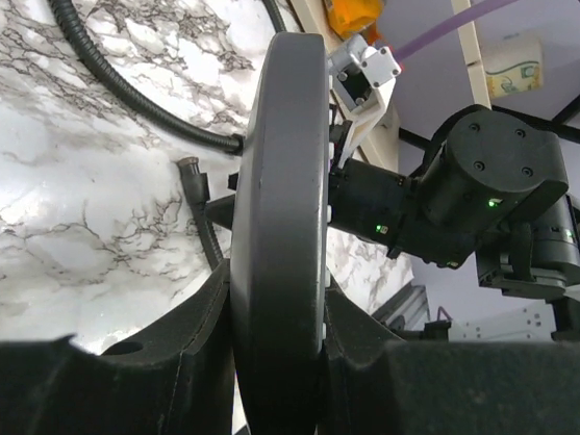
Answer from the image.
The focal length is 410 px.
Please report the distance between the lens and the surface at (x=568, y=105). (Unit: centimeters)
About 79.7 centimeters
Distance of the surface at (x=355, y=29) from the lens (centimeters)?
About 63.9 centimeters
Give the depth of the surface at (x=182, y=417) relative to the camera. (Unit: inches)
About 2.5 inches
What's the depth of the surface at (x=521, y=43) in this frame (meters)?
About 0.684 meters
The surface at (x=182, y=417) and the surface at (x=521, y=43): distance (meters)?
About 0.814 meters
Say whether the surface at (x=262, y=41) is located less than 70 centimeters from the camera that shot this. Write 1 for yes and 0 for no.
1
